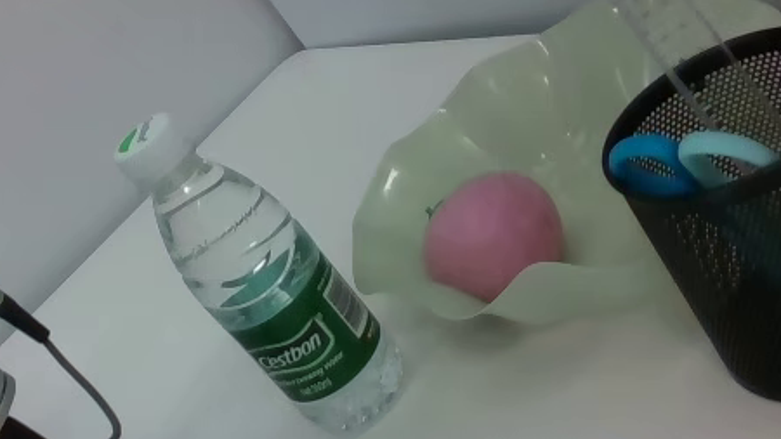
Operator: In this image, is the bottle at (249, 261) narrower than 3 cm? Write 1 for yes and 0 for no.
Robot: 0
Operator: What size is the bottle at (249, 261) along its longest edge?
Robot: 17.9 cm
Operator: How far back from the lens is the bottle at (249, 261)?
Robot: 46.7 cm
